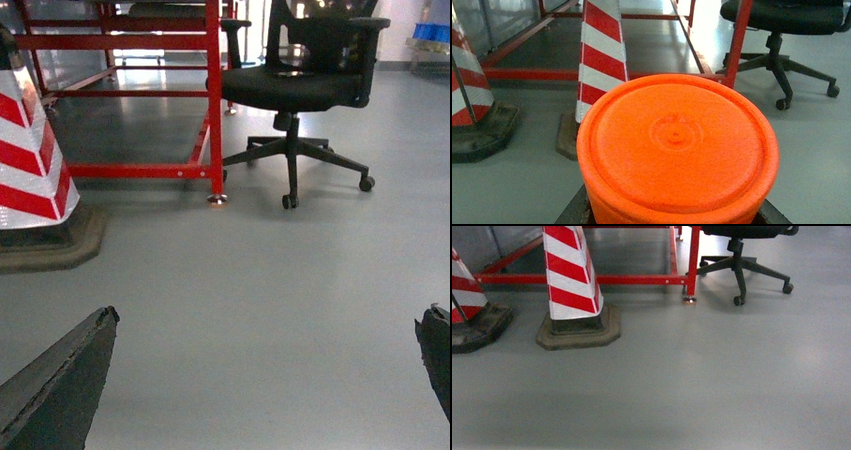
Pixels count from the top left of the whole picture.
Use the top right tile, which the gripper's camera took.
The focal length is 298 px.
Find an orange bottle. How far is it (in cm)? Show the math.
Pixel: (679, 180)
Endpoints: (585, 185), (772, 185)
Apparent size = 772 - 585 = 187 px
Physical size ~ 4.0 cm
Depth = focal length * physical size / apparent size = 298 * 4.0 / 187 = 6.4 cm
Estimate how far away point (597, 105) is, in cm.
7.3
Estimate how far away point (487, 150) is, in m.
1.017
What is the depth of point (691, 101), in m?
0.073
